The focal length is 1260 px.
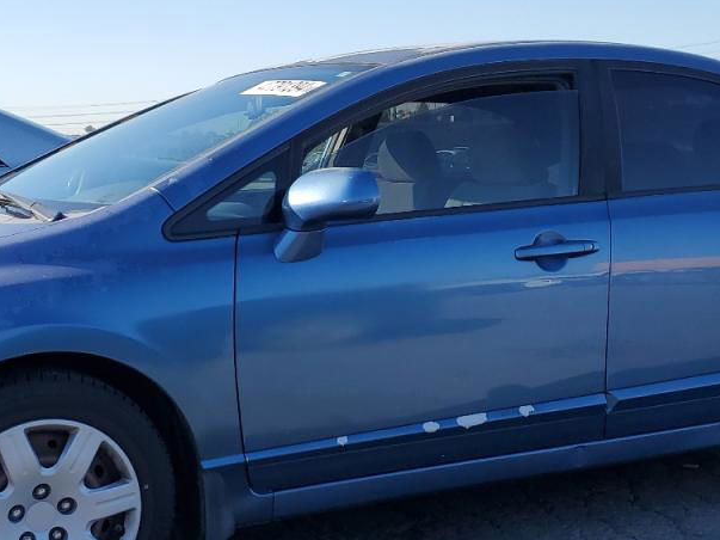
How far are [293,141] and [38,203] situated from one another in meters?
0.84

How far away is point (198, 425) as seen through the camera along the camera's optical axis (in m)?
3.45

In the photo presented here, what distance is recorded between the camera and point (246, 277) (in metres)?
3.54

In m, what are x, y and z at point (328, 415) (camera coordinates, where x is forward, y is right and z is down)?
(3.64, -0.09, 0.42)

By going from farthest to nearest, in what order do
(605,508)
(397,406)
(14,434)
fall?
1. (605,508)
2. (397,406)
3. (14,434)

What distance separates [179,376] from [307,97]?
1.06 meters

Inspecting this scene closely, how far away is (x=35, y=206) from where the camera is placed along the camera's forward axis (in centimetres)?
387

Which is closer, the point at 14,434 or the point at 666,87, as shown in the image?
the point at 14,434

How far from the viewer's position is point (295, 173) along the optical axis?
3.76 m

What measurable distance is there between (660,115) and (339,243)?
4.72ft

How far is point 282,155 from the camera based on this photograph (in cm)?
375

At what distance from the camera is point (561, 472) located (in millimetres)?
4345

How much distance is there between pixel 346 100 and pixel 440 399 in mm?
961

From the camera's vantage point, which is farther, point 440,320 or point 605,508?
point 605,508

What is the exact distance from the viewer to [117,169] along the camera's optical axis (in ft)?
13.3

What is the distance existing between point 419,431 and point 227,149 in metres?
1.02

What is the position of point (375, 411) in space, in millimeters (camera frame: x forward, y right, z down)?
(3708, 45, 419)

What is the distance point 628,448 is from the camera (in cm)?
423

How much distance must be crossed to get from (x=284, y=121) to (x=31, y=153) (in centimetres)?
353

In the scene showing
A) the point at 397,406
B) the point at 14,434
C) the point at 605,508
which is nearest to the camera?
the point at 14,434

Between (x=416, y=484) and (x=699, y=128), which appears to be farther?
(x=699, y=128)

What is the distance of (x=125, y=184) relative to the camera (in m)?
3.86

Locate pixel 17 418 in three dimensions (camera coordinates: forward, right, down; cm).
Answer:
(318, -88, 38)
